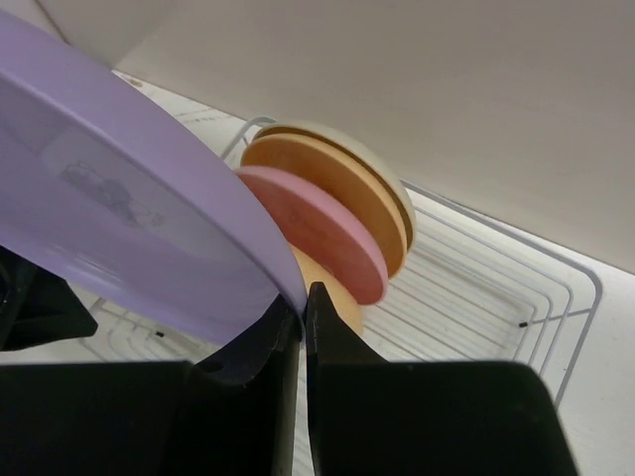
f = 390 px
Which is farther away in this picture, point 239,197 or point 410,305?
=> point 410,305
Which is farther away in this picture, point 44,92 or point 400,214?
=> point 400,214
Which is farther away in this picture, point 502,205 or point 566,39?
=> point 502,205
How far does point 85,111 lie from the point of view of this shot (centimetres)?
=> 7.3
